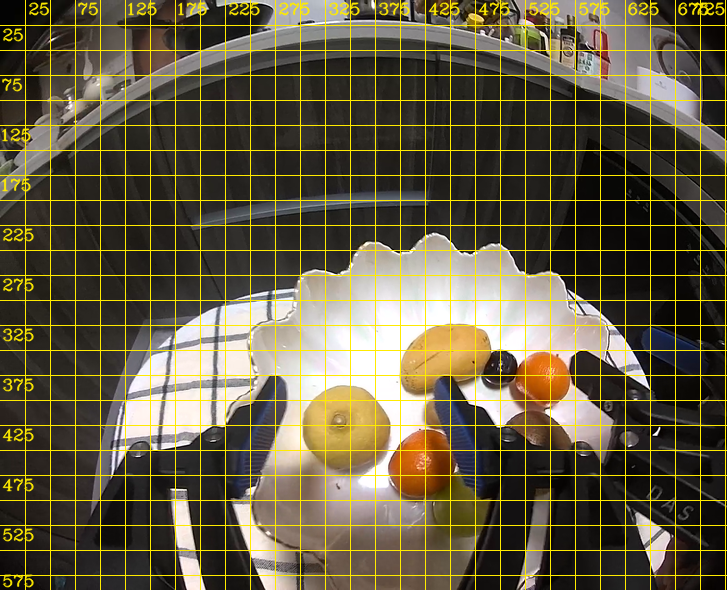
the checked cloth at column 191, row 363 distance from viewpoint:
24.6 centimeters
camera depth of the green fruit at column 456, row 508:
12.3 centimeters
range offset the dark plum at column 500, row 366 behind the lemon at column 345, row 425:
6.1 centimeters
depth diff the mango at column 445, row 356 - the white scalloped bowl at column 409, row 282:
-5.6 centimeters
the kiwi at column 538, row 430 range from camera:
13.7 centimeters
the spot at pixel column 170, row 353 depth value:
25.5 centimeters
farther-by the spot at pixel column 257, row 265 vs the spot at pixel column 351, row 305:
47.3 centimeters
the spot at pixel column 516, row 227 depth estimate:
66.6 centimeters
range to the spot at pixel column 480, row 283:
24.9 centimeters
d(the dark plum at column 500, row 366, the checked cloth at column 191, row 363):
29.0 centimeters
